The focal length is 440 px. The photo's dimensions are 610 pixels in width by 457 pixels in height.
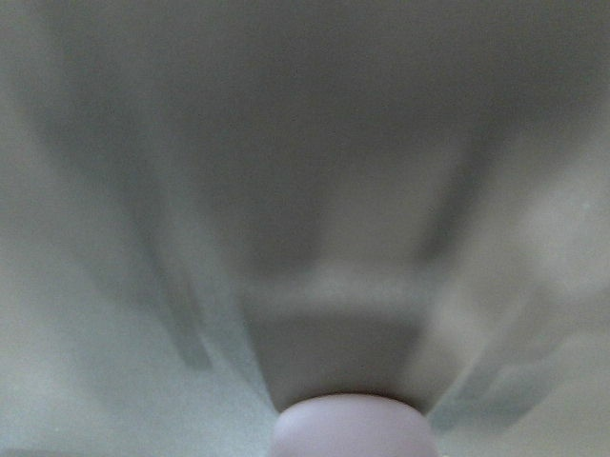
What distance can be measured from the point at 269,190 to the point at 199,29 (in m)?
0.031

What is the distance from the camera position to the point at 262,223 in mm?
90

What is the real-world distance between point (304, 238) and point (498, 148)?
41 mm

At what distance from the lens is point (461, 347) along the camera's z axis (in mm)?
124

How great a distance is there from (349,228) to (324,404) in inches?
3.13

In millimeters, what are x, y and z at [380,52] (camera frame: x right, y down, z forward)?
(11, -25, 63)

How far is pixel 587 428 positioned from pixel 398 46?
0.572 feet

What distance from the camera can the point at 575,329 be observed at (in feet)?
0.379

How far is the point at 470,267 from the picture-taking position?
9.8cm

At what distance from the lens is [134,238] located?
9.5 cm

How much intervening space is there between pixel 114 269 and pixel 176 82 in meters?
0.054

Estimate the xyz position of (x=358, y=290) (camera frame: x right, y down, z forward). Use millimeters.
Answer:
(13, 15, 106)

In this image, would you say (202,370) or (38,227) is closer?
(38,227)

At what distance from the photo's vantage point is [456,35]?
0.061 metres

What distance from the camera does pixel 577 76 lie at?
0.064 m

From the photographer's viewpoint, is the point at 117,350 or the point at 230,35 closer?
the point at 230,35

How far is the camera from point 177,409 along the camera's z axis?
167 mm

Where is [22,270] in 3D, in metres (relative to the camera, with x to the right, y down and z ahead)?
(-0.068, 0.010, 0.105)

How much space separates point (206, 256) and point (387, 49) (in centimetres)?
5.9

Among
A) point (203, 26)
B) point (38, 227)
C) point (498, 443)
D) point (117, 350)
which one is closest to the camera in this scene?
point (203, 26)

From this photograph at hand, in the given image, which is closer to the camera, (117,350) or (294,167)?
(294,167)

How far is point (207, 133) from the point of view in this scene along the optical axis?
0.074 metres

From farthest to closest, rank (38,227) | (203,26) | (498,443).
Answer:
1. (498,443)
2. (38,227)
3. (203,26)
